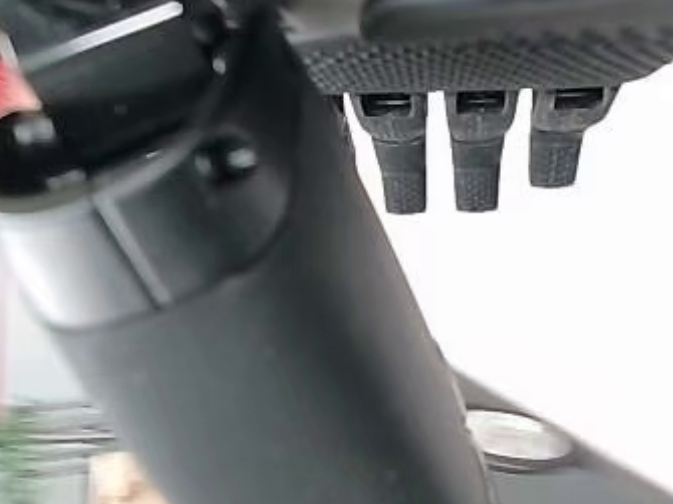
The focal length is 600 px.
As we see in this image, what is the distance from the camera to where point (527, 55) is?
7.6cm

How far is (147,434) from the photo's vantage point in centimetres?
6.5

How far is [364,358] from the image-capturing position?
0.067 m

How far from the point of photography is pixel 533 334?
0.823 meters

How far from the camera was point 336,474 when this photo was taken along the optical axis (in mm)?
69

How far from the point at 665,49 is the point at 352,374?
52mm

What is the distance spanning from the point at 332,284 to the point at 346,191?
0.034ft

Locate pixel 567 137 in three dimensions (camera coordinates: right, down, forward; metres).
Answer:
(0.052, -0.026, 0.132)

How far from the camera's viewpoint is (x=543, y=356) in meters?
0.808

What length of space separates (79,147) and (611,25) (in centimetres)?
5.3

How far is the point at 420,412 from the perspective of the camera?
0.074 m

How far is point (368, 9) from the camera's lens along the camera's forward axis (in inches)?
2.44

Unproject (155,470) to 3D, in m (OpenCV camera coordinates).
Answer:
(-0.020, 0.024, 0.069)

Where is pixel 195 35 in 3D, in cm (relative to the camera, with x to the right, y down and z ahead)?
(-1.2, -1.9, 5.4)

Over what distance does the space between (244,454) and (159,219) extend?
0.028m

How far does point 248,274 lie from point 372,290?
0.016 meters

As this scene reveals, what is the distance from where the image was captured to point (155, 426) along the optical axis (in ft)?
0.210
